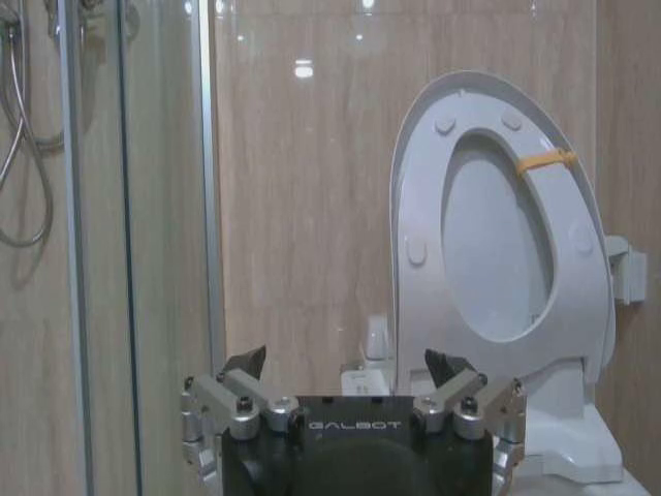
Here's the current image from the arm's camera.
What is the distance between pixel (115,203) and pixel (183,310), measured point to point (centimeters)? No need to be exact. 32 cm
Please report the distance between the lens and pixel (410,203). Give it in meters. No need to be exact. 0.61 m
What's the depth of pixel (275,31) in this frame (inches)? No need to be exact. 36 in
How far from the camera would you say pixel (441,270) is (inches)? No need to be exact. 23 in
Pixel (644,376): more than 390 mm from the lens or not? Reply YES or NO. YES
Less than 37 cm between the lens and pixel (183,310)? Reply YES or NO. NO
